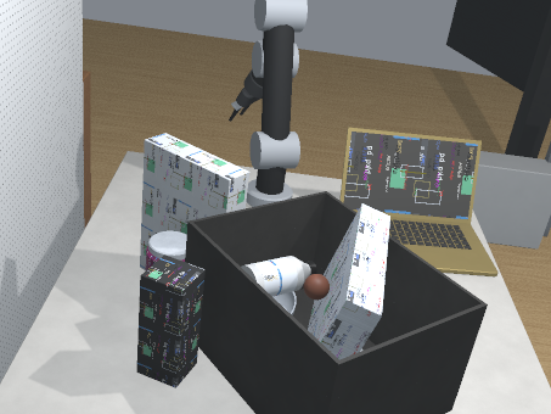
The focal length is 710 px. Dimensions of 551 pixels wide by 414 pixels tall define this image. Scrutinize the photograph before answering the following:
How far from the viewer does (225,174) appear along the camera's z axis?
121.5 cm

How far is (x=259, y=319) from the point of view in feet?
3.445

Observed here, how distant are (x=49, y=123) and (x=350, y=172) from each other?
70.9 centimetres

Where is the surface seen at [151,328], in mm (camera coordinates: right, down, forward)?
(-195, 190, 1108)

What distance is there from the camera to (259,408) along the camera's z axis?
110.0cm

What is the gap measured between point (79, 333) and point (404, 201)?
86.6 cm

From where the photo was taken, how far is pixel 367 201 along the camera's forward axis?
1733mm

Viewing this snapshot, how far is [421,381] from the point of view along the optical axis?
106.4 centimetres

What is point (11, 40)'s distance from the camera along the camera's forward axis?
131.2cm

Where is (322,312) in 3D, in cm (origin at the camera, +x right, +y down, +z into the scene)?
(7.6, 16.7, 111.5)

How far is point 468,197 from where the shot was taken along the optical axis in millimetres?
1756

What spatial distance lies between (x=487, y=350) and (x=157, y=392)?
62.9 cm

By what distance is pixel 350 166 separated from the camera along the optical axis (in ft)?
5.641

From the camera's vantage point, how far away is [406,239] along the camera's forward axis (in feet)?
5.413

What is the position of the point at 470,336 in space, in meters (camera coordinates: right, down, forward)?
(0.303, 0.202, 1.089)
